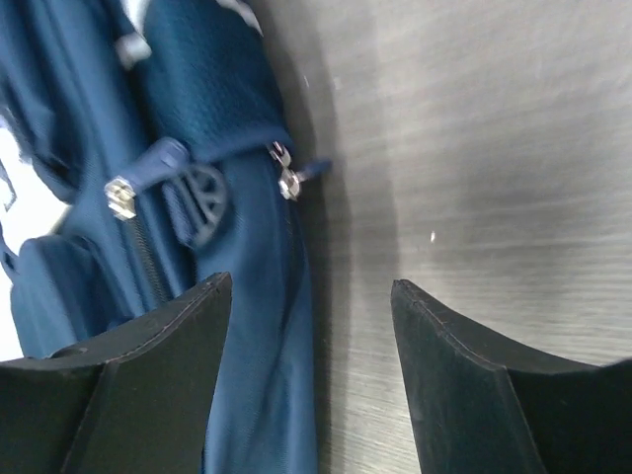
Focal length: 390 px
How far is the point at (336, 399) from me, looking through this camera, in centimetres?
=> 22.4 cm
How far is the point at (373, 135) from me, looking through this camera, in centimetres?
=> 18.4 cm
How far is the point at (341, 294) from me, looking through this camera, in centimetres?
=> 21.1 cm
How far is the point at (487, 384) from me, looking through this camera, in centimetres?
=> 6.6 cm
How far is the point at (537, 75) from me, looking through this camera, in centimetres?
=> 13.8 cm
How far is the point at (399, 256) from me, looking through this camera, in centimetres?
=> 18.4 cm
